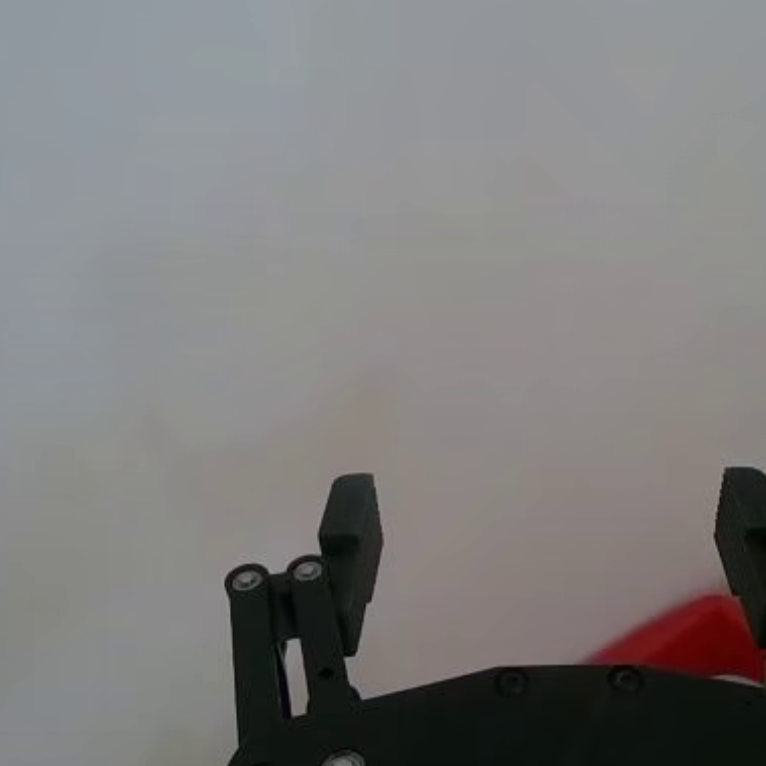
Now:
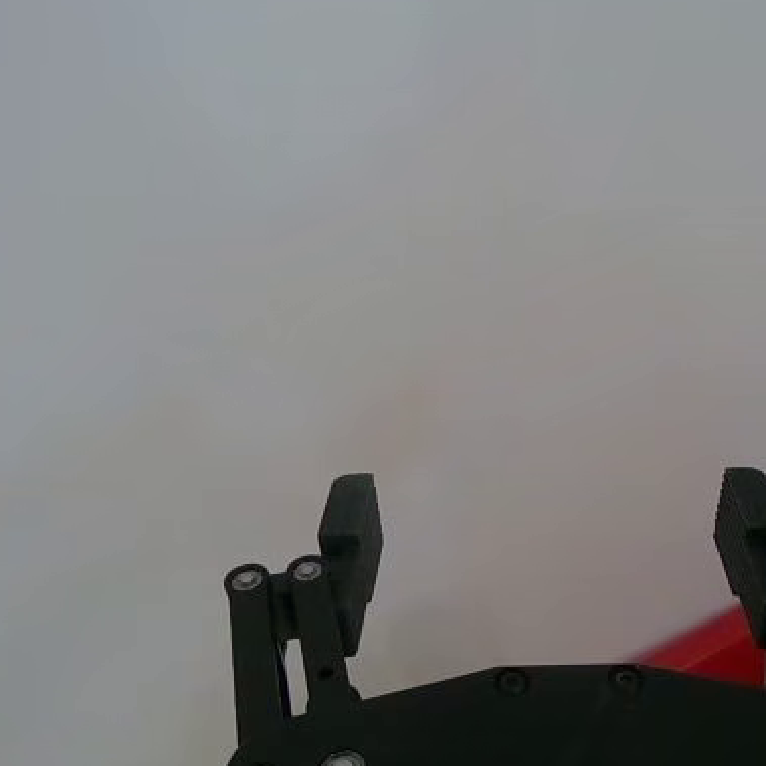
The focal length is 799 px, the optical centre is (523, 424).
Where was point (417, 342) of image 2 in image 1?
[278, 408]
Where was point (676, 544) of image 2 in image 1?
[561, 585]
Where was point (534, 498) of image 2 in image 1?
[413, 552]
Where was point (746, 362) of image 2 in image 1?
[617, 406]
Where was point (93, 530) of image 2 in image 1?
out of view
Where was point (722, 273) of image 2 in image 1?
[586, 323]
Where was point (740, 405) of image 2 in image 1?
[614, 447]
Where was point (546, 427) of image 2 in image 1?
[420, 482]
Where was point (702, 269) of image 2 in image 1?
[566, 320]
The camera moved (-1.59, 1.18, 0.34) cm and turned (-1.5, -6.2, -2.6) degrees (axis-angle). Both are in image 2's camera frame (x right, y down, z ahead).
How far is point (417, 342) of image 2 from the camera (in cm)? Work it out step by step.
In image 1: (278, 408)
Lens distortion: small
With the camera's turn undone = (278, 408) rotated by (1.5, 6.2, 2.6) degrees = (371, 379)
Shift in x = 371 - 417 = -46 px
Pixels from centre = 371 - 523 = -152 px
Depth = (focal length * move right - pixels from centre * move ahead) / shift = (799 * (-1.59) - (-152) * 0.34) / (-46) = (-1270.41 - (-51.68)) / (-46) = -1218.73 / (-46) = 26.5 cm
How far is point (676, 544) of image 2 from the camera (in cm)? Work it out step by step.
In image 1: (561, 585)
Lens distortion: small
With the camera's turn undone = (561, 585) rotated by (1.5, 6.2, 2.6) degrees = (641, 568)
Shift in x = 641 - 676 = -35 px
Pixels from centre = 641 - 523 = 118 px
Depth = (focal length * move right - pixels from centre * move ahead) / shift = (799 * (-1.59) - 118 * 0.34) / (-35) = (-1270.41 - 40.12) / (-35) = -1310.53 / (-35) = 37.4 cm
